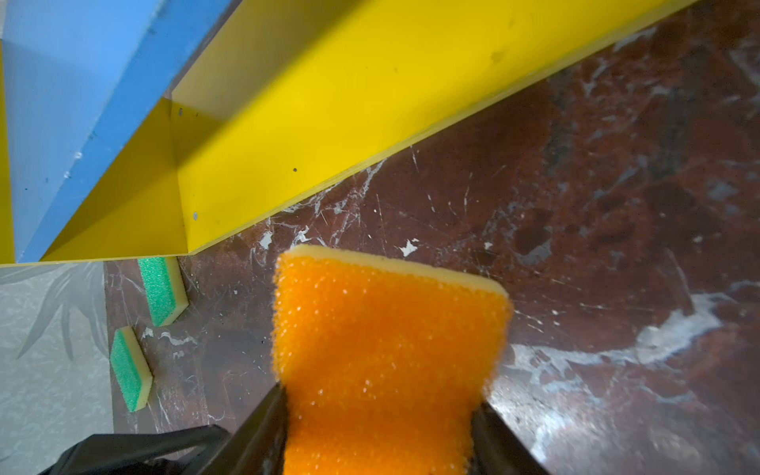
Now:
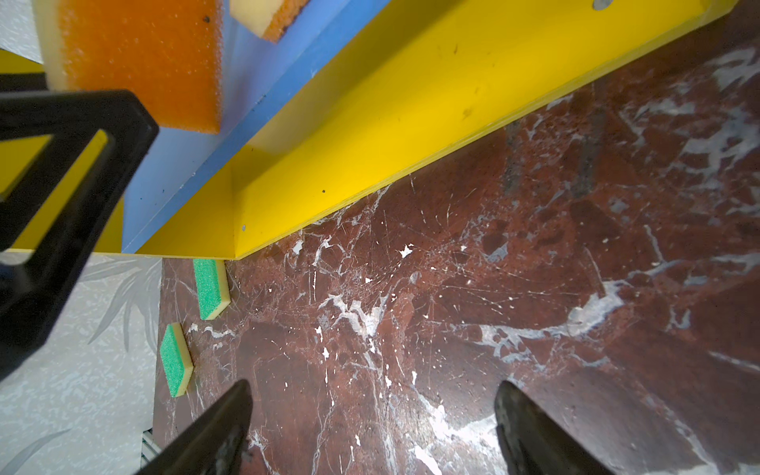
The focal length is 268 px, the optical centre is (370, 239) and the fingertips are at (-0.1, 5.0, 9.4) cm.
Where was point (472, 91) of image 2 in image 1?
[504, 24]
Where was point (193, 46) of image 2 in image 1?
out of view
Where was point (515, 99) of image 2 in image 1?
[569, 37]
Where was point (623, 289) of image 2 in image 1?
[722, 305]
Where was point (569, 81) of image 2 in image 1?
[654, 7]
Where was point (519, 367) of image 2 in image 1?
[565, 399]
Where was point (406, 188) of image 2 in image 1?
[406, 165]
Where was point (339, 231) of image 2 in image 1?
[319, 221]
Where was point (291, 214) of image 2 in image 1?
[254, 199]
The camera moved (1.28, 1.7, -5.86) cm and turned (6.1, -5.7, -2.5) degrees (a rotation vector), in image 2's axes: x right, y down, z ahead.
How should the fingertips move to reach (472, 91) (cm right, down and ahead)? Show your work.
In image 1: (504, 24)
Lens distortion: small
Without the rotation = (504, 24) rotated by (-6.1, 5.7, 2.5) degrees = (536, 63)
Disparity in x = 536 − 472 = 64 px
Pixels from centre = 536 − 370 = 166 px
Depth = (focal length × move right − pixels from centre × move ahead) ÷ disparity = (268 × 1.28 − 166 × (-5.86)) ÷ 64 = (343.04 − (-972.76)) ÷ 64 = 1315.8 ÷ 64 = 20.6 cm
Right of the camera ≈ 7.9 cm
Down from the camera ≈ -10.7 cm
From the fingertips = (right, down, depth) − fingertips = (7.9, -10.7, 20.6) − (-0.1, 5.0, 9.4) = (8.0, -15.7, 11.2) cm
Would the fingertips close on that exact spot? no
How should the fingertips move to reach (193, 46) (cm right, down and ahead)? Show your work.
In image 1: out of view, so can't triangulate
Depth ≈ 12.5 cm
Right of the camera ≈ -8.2 cm
Down from the camera ≈ -8.5 cm
From the fingertips = (right, down, depth) − fingertips = (-8.2, -8.5, 12.5) − (-0.1, 5.0, 9.4) = (-8.1, -13.5, 3.1) cm
Would the fingertips close on that exact spot? no
